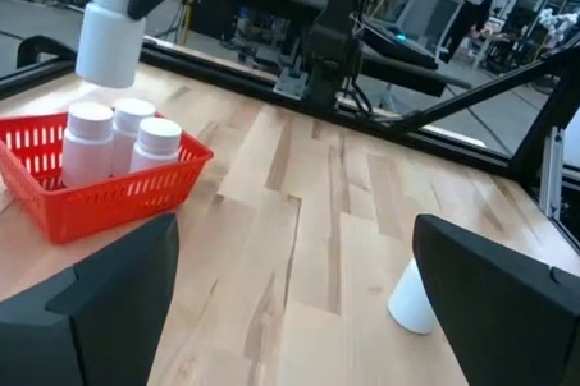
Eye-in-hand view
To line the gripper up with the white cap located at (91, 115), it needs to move 0.149 m left.
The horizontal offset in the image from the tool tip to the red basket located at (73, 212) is 0.143 m left.
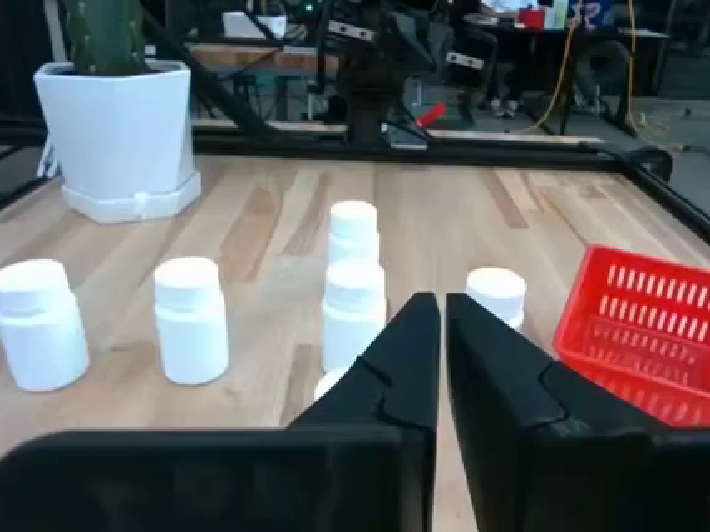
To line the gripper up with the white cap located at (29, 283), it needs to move 0.215 m left.
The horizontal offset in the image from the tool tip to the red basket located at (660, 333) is 0.180 m right.
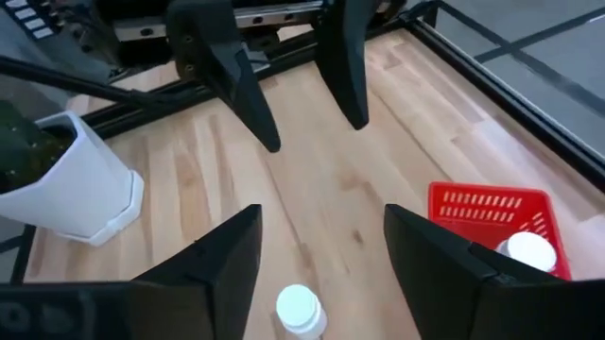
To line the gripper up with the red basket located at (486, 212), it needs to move 0.196 m right.
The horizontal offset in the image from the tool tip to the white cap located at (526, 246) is 0.183 m right.
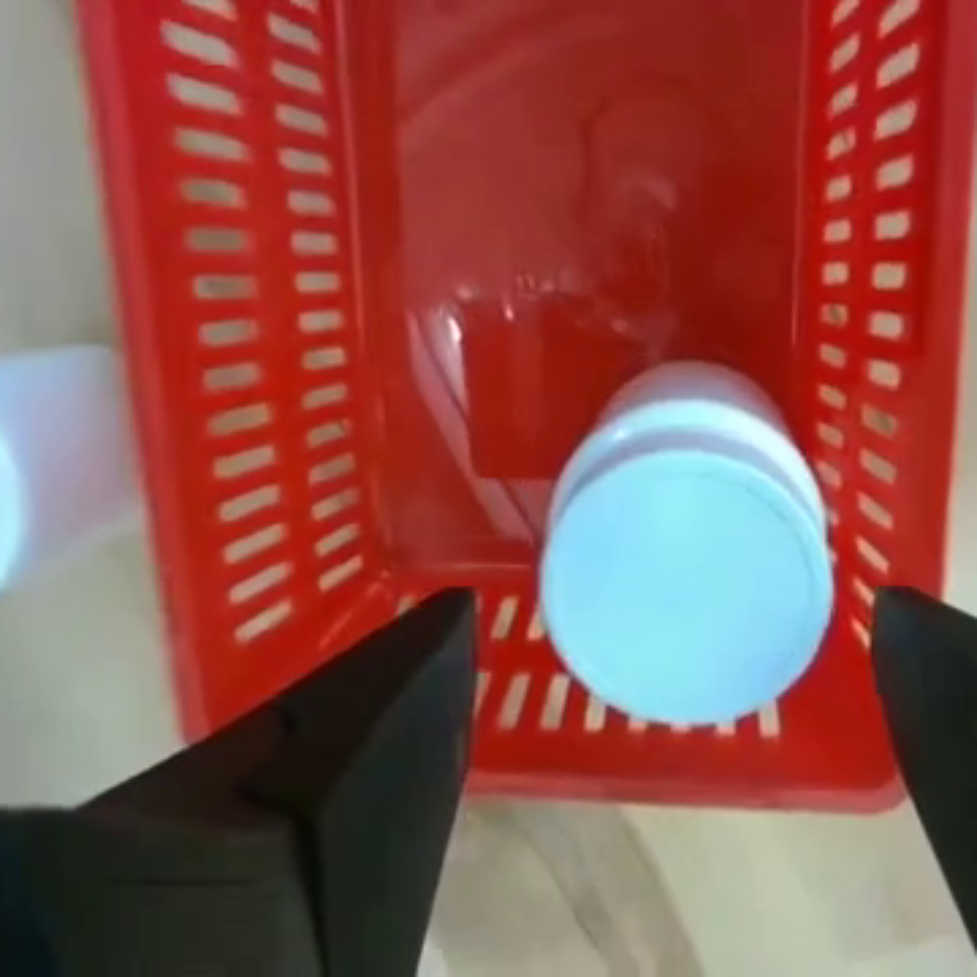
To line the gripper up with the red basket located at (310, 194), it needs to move 0.066 m left.
